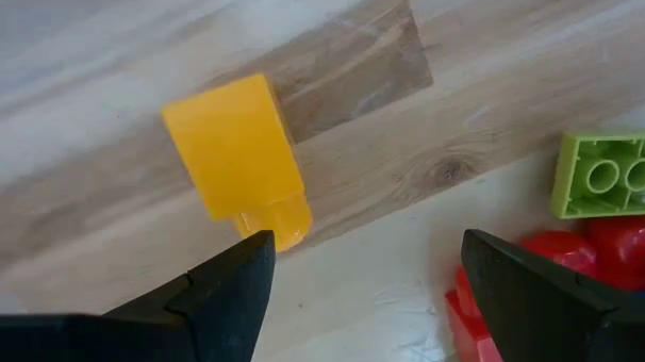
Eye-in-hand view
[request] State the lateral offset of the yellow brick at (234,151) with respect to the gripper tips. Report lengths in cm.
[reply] Left by 4.2 cm.
